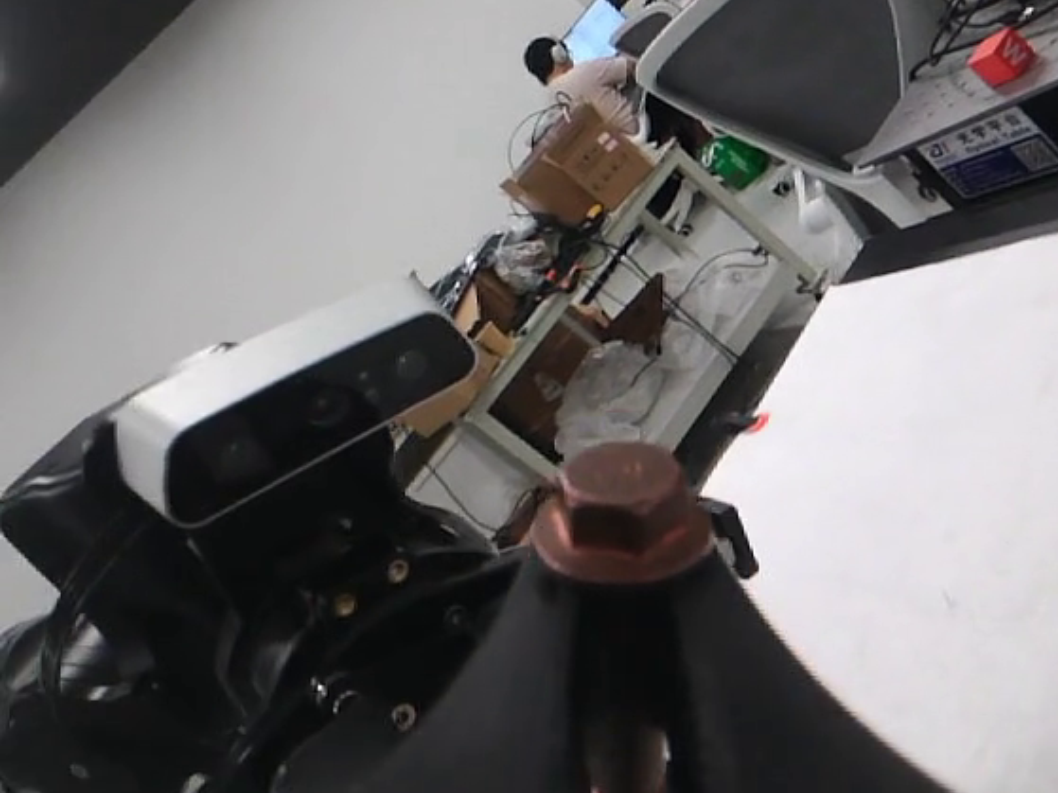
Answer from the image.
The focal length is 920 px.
Q: What does the copper-coloured bolt @ column 625, row 521 measure across? (in mm)
A: 17 mm
Q: How far off is the copper-coloured bolt @ column 625, row 521 from whoever took this picture? (in mm)
A: 97 mm
